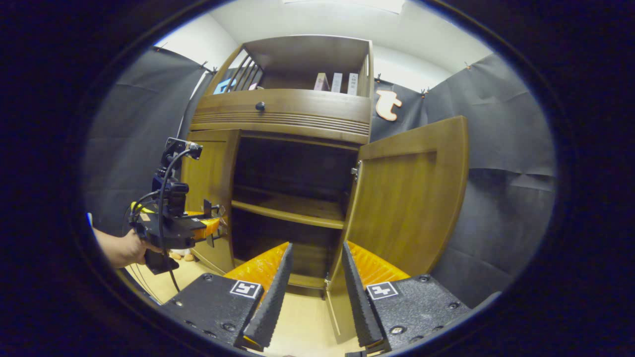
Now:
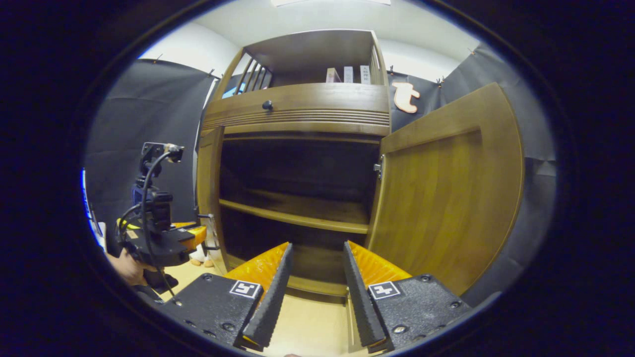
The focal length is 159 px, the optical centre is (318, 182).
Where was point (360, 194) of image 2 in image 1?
[336, 193]
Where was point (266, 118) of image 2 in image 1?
[257, 118]
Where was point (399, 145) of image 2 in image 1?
[374, 154]
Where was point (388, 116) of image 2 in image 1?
[368, 126]
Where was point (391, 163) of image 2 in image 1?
[366, 168]
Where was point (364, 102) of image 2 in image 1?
[349, 112]
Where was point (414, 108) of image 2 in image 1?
[394, 116]
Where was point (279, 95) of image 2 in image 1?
[272, 98]
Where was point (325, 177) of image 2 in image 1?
[304, 176]
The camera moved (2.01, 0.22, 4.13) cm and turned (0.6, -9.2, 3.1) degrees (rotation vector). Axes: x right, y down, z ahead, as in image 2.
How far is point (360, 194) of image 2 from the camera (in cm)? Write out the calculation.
In image 1: (336, 193)
Lens distortion: small
With the camera's turn undone = (336, 193) rotated by (-0.6, 9.2, -3.1) degrees = (363, 193)
Shift in x = 363 − 360 = 3 px, too small to triangulate
Estimated depth ≈ 62.5 cm
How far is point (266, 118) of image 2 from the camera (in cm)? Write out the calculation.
In image 1: (257, 118)
Lens distortion: too large to triangulate
Estimated depth ≈ 34.4 cm
